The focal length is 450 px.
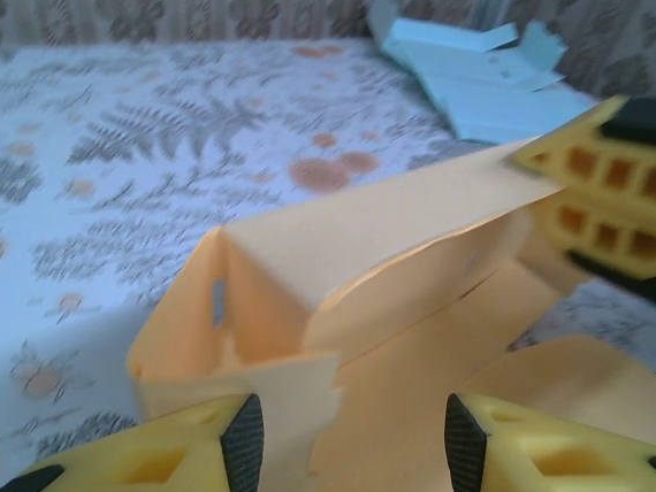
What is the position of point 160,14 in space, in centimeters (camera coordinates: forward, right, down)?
(48.8, -18.0, -25.0)

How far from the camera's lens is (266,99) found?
41.2 centimetres

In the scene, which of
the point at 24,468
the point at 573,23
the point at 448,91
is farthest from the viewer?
the point at 573,23

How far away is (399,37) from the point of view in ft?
2.044

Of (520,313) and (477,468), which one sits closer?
(477,468)

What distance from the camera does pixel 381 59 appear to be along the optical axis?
0.558m

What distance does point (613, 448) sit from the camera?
64 mm

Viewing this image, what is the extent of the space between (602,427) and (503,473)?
183 mm

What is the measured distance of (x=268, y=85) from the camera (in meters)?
0.436

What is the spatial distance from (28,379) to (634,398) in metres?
0.277

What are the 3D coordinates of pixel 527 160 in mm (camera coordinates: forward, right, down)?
(153, 70, -30)

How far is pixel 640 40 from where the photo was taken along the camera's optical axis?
588 millimetres

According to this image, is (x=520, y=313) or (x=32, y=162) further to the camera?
(x=32, y=162)

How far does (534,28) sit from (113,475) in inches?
28.14

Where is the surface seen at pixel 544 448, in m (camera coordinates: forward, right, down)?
(0.068, 0.034, 0.032)

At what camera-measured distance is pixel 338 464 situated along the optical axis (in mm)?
173

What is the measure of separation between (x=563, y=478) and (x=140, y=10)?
55.0cm

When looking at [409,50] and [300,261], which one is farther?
[409,50]

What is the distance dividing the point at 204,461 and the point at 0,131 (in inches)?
13.01

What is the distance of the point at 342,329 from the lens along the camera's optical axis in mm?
183

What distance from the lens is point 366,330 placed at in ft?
0.653

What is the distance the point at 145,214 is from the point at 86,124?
0.116 metres

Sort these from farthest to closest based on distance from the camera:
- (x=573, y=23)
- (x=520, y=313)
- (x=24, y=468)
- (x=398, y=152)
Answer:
(x=573, y=23)
(x=398, y=152)
(x=520, y=313)
(x=24, y=468)
